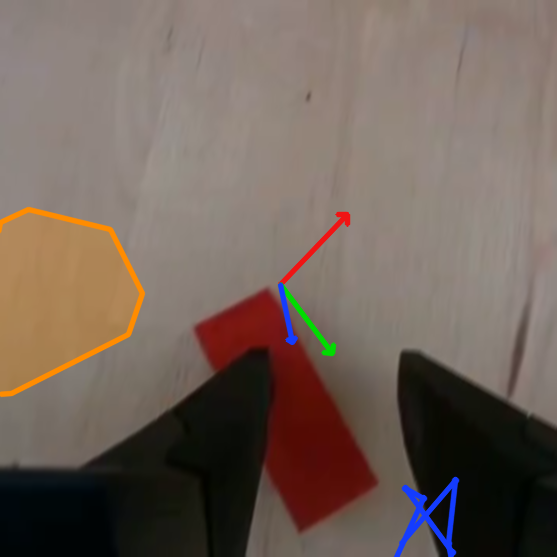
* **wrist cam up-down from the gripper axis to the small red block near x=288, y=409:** down by 7 mm
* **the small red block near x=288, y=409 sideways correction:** left by 9 mm
